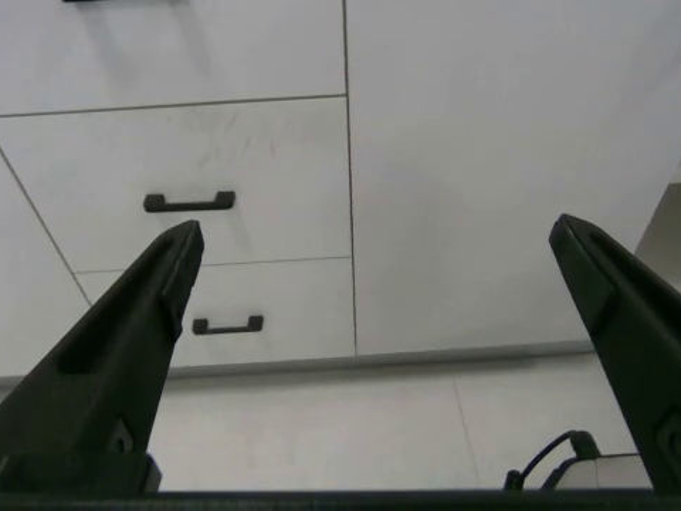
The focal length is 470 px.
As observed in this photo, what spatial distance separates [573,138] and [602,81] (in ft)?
0.209

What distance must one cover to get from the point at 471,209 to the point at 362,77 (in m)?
0.213

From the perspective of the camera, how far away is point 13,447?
0.214 ft

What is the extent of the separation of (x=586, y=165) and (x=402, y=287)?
0.276 meters

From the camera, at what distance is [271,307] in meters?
0.673

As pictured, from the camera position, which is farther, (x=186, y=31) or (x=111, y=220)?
(x=111, y=220)

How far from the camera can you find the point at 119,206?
56.2 cm

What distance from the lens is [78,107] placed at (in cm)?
48.3

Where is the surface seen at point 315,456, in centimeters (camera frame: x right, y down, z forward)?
(-4.0, 32.4, 74.8)

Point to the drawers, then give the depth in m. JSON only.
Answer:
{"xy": [179, 185], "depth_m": 0.543}

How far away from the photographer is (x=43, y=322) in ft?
2.279

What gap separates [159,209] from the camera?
53.7 centimetres

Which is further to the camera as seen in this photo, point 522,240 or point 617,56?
point 522,240

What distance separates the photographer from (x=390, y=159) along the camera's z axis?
52.5 cm

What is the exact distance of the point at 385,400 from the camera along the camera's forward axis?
80.5cm

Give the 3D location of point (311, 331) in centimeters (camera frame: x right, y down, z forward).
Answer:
(-4.4, 11.6, 70.7)

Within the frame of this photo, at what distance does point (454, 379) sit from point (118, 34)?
70.8 centimetres
